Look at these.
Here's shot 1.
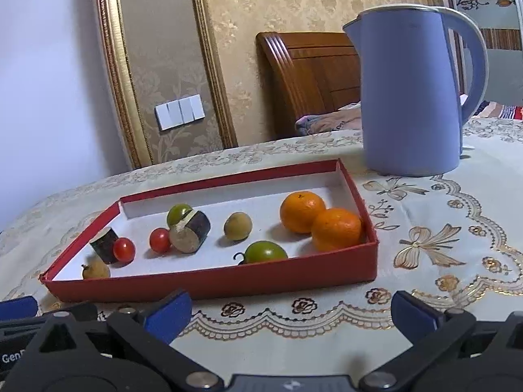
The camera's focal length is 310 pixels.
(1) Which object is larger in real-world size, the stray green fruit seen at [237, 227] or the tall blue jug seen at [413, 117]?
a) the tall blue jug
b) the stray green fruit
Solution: a
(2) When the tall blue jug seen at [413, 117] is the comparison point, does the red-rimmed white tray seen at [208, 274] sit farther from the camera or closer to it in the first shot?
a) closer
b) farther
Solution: a
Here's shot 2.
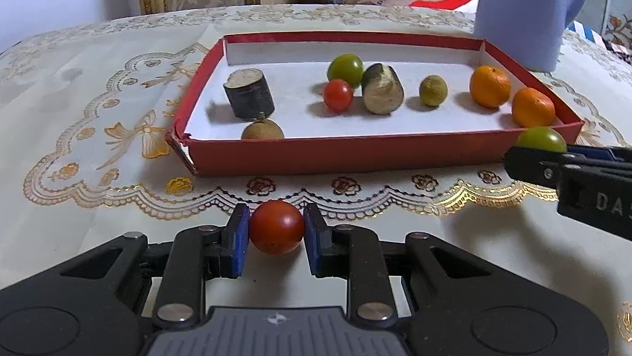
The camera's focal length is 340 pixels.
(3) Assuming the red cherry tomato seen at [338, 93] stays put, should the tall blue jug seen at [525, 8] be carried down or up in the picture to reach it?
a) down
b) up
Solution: a
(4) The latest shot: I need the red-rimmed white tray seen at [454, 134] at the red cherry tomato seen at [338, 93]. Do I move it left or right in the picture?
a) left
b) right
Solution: a
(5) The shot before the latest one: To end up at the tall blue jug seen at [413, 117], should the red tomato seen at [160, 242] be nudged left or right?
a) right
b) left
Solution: a
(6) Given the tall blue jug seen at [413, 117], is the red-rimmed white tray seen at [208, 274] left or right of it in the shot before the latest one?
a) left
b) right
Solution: a
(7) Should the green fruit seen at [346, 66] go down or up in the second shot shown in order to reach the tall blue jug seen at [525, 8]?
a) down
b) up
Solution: b
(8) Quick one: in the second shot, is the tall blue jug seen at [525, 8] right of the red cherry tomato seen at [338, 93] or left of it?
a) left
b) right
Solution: b
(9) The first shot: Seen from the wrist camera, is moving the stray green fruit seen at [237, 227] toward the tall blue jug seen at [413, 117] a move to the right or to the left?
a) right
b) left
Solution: a
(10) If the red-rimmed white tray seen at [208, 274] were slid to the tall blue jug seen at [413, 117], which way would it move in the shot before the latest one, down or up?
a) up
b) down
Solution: a
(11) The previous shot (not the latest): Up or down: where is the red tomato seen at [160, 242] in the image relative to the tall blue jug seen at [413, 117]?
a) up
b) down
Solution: b
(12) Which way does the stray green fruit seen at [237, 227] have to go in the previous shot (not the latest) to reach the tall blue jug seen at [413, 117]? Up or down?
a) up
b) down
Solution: a
